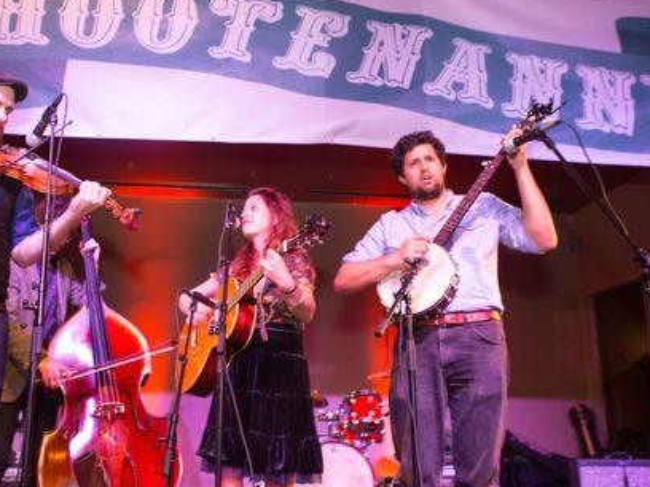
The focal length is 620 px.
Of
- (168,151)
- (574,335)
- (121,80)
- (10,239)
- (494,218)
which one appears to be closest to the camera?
(10,239)

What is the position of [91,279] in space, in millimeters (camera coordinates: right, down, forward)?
(-1324, 204, 3436)

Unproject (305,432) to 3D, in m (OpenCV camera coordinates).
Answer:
(-0.10, 0.91, 3.01)

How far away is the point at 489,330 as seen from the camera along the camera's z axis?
278 cm

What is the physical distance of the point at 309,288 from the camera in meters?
3.09

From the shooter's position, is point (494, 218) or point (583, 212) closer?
point (494, 218)

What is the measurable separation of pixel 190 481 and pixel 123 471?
4.05 m

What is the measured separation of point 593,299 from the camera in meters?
8.30

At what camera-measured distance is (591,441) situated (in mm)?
7655

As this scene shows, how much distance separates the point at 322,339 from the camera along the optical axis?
7.57m

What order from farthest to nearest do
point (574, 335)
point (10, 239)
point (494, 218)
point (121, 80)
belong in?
1. point (574, 335)
2. point (121, 80)
3. point (494, 218)
4. point (10, 239)

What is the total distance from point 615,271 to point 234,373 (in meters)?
6.20

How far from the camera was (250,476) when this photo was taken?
283 cm

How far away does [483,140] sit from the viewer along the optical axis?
4.05 m

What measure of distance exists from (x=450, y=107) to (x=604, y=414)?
5528mm

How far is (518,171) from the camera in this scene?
2.90 metres

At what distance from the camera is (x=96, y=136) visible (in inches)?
144

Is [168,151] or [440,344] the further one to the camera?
[168,151]

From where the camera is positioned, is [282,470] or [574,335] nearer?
[282,470]

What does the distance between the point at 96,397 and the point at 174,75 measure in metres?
1.98

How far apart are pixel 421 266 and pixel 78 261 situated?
578 cm

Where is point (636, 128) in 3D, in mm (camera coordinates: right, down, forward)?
(2029, -756, 4249)

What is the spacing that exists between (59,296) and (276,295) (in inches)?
68.3
